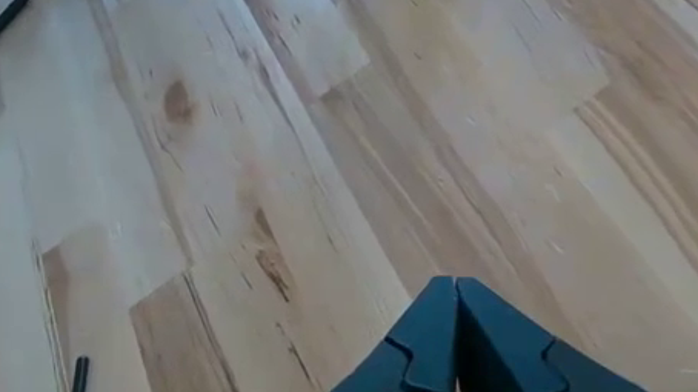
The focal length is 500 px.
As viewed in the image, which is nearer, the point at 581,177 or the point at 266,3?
the point at 581,177

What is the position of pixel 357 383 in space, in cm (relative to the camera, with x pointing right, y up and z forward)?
(0.1, -2.4, 6.3)

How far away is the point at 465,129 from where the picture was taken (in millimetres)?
233

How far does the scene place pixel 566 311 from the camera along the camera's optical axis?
0.19 meters

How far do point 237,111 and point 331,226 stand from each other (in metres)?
0.10

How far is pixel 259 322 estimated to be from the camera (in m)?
0.24

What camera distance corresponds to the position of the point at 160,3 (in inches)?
13.94

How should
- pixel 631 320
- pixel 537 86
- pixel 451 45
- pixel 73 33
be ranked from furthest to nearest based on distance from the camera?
pixel 73 33, pixel 451 45, pixel 537 86, pixel 631 320

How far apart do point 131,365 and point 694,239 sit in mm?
264

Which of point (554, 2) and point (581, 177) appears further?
point (554, 2)

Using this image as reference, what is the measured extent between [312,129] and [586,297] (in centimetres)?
15.7

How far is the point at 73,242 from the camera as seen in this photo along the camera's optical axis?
1.010ft

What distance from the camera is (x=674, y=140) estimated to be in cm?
19.3

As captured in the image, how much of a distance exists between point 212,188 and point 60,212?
0.11 metres

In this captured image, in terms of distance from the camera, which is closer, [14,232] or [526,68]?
[526,68]

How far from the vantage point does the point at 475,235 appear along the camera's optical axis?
0.21 metres

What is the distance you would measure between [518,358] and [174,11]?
1.118 ft

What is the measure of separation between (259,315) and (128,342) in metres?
0.08

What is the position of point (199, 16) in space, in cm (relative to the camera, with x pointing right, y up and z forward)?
(-9.3, 11.4, 33.4)

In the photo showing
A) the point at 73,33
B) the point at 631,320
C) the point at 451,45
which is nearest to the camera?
the point at 631,320

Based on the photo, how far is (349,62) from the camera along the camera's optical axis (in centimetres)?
27.4

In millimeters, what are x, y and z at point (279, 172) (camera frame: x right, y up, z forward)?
(-35, 12, 267)

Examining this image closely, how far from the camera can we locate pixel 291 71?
288 mm
